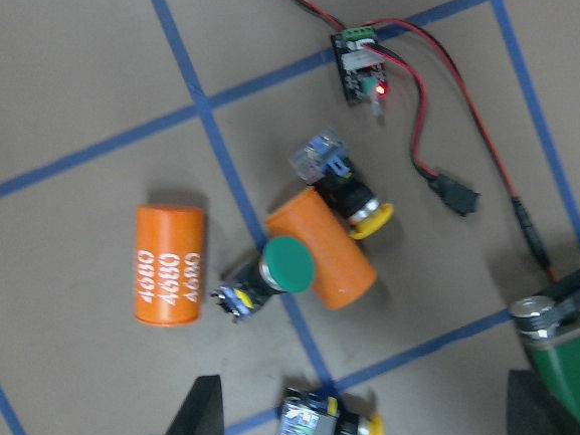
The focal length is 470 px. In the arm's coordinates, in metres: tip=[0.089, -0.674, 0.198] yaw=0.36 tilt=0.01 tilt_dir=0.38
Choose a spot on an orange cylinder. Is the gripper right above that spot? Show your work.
Orange cylinder: at (345, 274)
Going straight down, the gripper lands at: (338, 270)
Gap right in the picture ~ 0.004 m
Gap up in the picture ~ -0.004 m
Picture right, in the arm's axes = (cos(yaw), sin(yaw)) = (cos(0.36), sin(0.36)) = (0.936, 0.352)
Picture up, in the arm's axes = (-sin(yaw), cos(yaw)) = (-0.352, 0.936)
Move = gap right * picture right + gap up * picture up = 0.004 * (0.936, 0.352) + (-0.004) * (-0.352, 0.936) = (0.005, -0.002) m
Goal = tip + move = (0.089, -0.674) + (0.005, -0.002) = (0.094, -0.676) m
Length of the move = sqrt(0.005**2 + (-0.002)**2) = 0.005 m
Lined up (within 0.02 m)? 0.005 < 0.02, so yes
